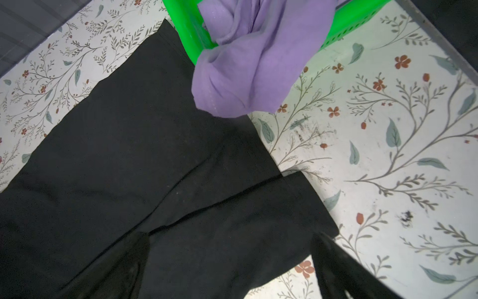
### Based on this wrist cam shot, is the green basket at [357, 11] left of where the TCP is now? Answer yes or no.
No

### gripper pushed 4 centimeters where it points... still short of the green basket at [357, 11]? Answer yes or no.
Yes

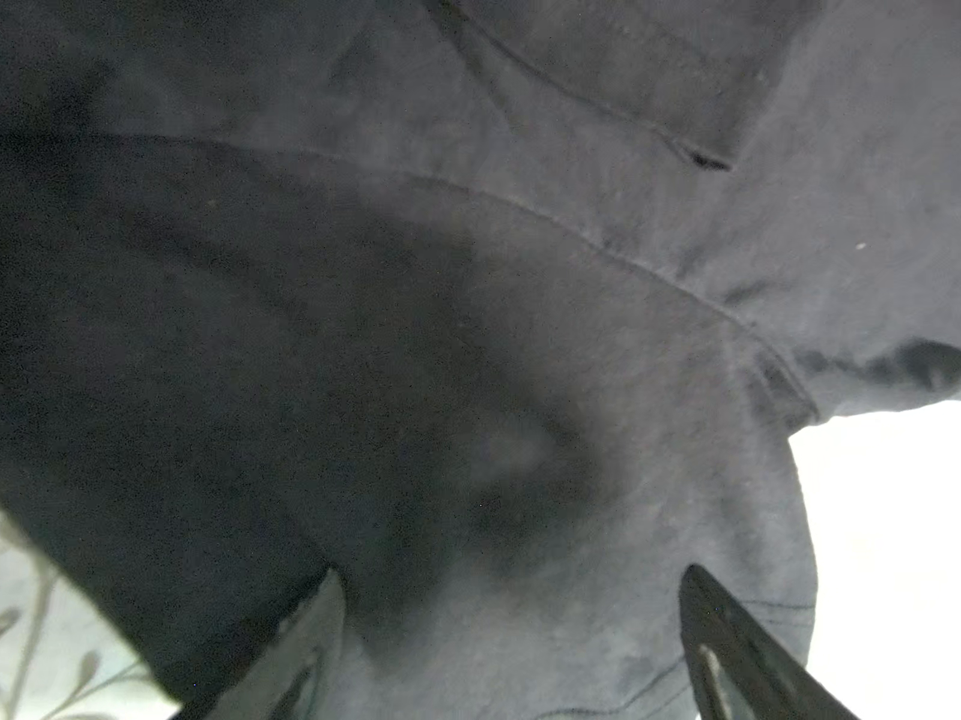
### Based on this wrist cam shot, is the black cloth at [367, 296] left of where the TCP is now? Answer yes or no.
Yes

### gripper pushed 5 centimeters where it points... still short of the black cloth at [367, 296]? Answer yes or no.
No

